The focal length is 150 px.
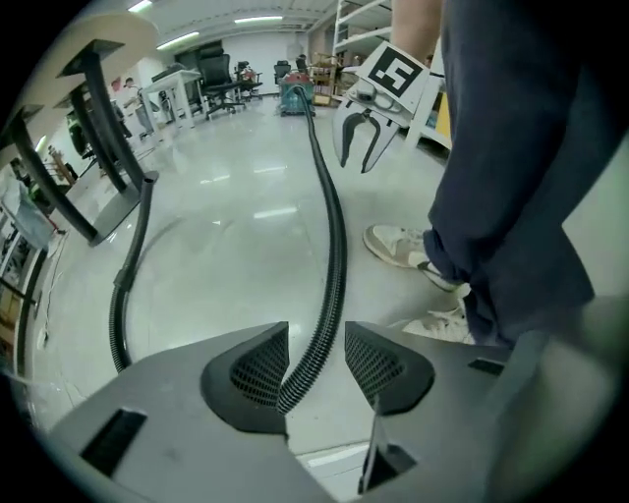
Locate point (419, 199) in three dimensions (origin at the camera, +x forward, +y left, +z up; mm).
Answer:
(479, -372, 194)

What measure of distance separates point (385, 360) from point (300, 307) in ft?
0.68

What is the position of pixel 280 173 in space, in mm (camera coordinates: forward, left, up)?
(496, 141, 286)

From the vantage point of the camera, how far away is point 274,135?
77.8 centimetres

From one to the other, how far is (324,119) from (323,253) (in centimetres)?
146.2

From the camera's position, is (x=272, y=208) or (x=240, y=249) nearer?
(x=240, y=249)

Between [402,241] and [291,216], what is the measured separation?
0.27 meters

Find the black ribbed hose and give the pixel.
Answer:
(337,247)

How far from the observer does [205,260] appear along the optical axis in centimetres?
28.9

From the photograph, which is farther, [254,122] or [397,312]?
[254,122]

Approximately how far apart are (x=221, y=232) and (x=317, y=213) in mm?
254

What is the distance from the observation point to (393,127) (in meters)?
0.17

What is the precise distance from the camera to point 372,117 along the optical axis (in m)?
0.18

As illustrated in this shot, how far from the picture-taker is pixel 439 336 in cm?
17.0

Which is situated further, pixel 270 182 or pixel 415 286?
pixel 270 182

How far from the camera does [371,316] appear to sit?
25.1cm

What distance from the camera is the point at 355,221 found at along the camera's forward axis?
1.264 ft

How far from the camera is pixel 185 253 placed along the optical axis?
293 mm
